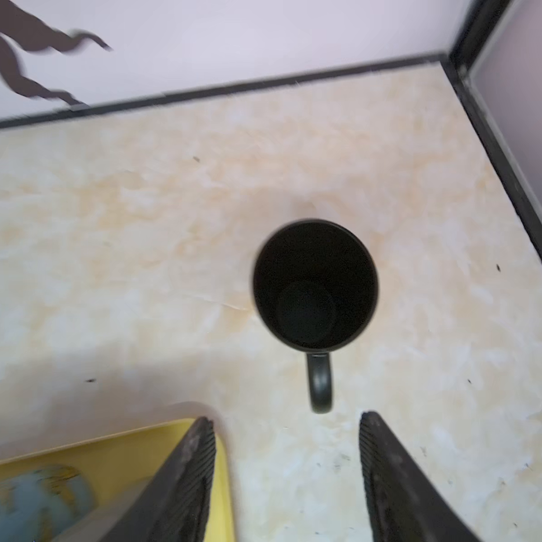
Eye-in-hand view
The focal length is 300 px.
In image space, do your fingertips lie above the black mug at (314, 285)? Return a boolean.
False.
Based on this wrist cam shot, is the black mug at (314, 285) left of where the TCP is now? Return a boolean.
False
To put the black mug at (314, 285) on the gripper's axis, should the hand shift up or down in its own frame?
Move down.
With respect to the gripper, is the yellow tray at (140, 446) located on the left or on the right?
Left.
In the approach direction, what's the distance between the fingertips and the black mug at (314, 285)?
About 19.8 centimeters, forward only.
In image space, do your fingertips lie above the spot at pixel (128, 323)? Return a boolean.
False.
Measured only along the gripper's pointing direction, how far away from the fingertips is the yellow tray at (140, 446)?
Around 10.3 centimeters forward.
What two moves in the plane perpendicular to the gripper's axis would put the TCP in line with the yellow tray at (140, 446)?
You'd move 12.1 centimeters left and 16.4 centimeters down.
